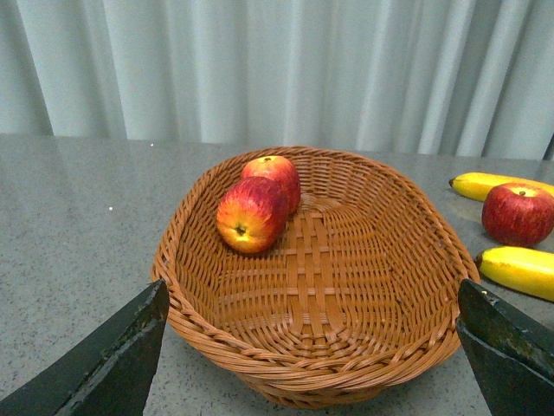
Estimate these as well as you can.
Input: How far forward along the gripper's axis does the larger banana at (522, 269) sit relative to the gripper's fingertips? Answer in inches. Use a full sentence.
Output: The fingertips would draw level with the larger banana at (522, 269) after a forward move of 6.6 inches.
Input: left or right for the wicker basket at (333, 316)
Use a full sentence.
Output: To center on the wicker basket at (333, 316), the arm must translate right.
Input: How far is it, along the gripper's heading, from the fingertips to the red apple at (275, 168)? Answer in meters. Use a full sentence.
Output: The forward offset of the red apple at (275, 168) from the gripper's fingertips along the gripper's axis is 0.264 meters.
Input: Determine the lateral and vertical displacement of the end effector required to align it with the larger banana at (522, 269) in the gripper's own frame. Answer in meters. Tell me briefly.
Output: The gripper should go 0.216 meters right and 0.131 meters down.
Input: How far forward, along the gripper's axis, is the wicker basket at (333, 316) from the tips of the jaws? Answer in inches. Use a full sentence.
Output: The approach depth from the fingertips to the wicker basket at (333, 316) is about 4.7 inches.
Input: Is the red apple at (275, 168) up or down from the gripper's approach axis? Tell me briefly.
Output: It's down.
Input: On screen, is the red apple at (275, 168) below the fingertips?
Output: No.
